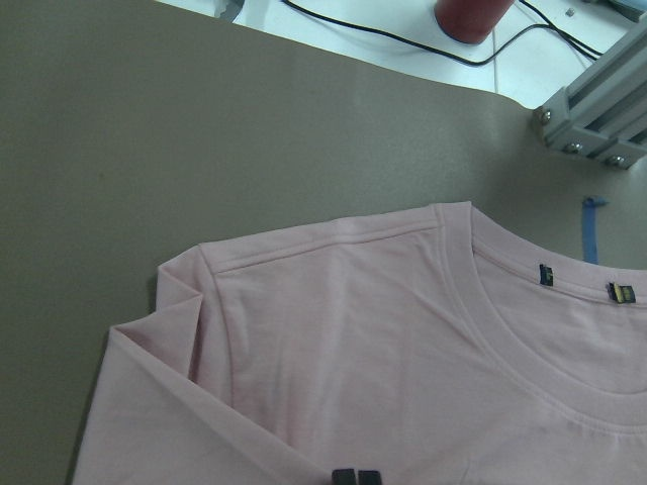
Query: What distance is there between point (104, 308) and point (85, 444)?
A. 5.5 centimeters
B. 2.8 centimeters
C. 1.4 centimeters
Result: A
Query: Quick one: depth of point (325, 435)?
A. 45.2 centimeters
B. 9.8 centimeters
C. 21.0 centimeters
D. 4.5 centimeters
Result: C
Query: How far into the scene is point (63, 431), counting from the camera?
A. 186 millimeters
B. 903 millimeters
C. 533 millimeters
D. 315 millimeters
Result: A
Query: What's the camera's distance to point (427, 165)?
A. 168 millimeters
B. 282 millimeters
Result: B
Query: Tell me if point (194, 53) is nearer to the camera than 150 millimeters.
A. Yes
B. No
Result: B
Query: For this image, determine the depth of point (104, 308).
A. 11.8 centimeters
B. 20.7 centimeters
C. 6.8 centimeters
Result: B
